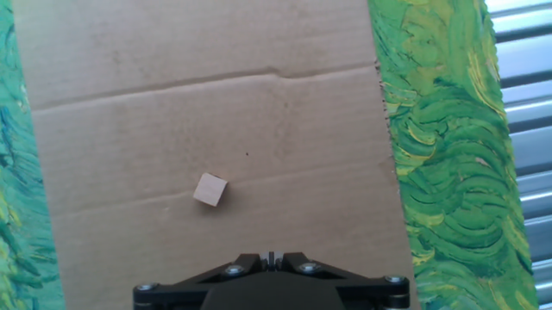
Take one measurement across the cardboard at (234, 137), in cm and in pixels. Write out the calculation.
Actual size: about 28.3 cm
Endpoints: (40, 158), (385, 121)
Size in pixels = sqrt((385 - 40)^2 + (158 - 121)^2) = 347 px
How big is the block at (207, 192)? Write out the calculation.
Actual size: about 2.2 cm
Endpoints: (203, 202), (215, 177)
Size in pixels = sqrt((215 - 203)^2 + (202 - 177)^2) = 28 px
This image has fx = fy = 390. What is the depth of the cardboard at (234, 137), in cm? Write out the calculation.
Depth = focal length * actual size / size in pixels = 390 * 28.3 / 347 = 31.8 cm
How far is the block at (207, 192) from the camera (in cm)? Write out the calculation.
Depth = focal length * actual size / size in pixels = 390 * 2.2 / 28 = 30.6 cm
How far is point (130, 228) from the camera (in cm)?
31.8
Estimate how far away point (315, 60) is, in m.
0.32
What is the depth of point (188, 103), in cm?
31.7
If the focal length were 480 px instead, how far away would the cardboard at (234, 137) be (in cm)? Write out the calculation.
Depth = focal length * actual size / size in pixels = 480 * 28.3 / 347 = 39.1 cm
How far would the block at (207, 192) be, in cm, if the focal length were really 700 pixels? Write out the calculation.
Depth = focal length * actual size / size in pixels = 700 * 2.2 / 28 = 55.0 cm
